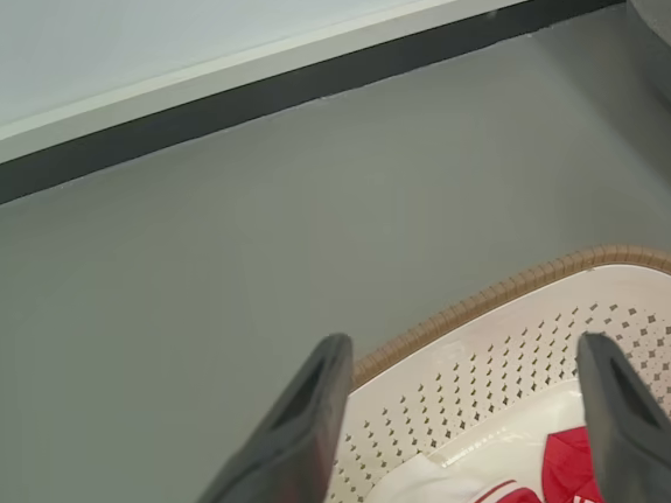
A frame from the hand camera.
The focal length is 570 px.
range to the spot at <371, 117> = 23in
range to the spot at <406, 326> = 18in
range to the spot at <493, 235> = 20in
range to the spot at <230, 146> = 23in
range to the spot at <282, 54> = 22in
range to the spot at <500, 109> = 23in
